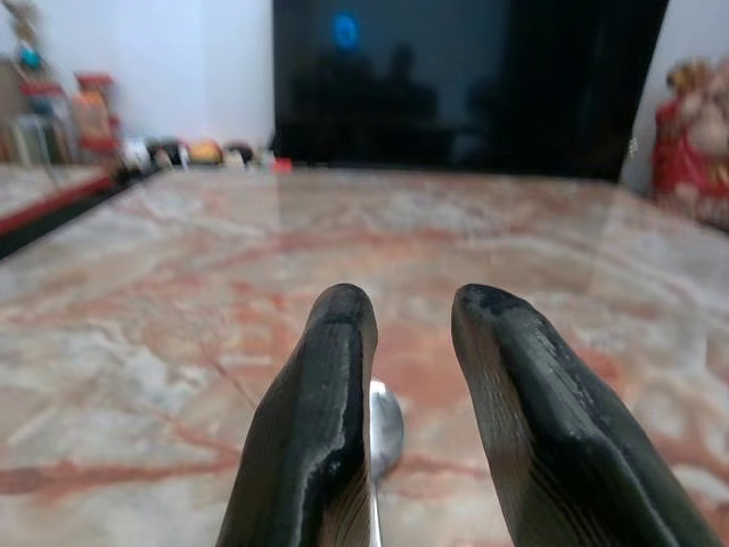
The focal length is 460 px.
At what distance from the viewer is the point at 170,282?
435mm

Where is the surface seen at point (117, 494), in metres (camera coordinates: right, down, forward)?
(-0.120, 0.110, 0.223)

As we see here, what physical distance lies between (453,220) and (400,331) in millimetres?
311

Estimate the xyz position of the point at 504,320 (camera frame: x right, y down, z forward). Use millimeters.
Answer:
(23, 9, 77)

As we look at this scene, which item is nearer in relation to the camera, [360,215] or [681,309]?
[681,309]

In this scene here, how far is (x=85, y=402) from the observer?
280 mm

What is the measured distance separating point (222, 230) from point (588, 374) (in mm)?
546

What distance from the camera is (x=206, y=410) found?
27.7cm

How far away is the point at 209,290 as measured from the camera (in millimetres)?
422

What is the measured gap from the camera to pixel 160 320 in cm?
37.0

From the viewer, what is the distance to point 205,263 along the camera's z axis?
18.73 inches

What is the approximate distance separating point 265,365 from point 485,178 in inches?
27.95

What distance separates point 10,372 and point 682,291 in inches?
22.79

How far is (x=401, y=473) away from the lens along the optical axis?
23.9 centimetres

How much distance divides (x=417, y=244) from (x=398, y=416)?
12.17 inches

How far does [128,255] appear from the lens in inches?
19.29

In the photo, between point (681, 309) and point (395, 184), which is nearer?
point (681, 309)

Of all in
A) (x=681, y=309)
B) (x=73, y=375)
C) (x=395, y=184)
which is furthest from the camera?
(x=395, y=184)

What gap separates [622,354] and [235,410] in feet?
0.930

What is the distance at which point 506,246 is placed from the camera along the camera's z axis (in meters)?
0.550

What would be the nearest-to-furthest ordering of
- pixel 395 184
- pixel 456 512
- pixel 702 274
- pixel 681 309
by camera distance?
pixel 456 512 < pixel 681 309 < pixel 702 274 < pixel 395 184

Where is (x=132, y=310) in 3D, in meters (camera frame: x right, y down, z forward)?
(-0.195, 0.036, 0.384)

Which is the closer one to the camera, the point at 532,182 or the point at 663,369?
the point at 663,369
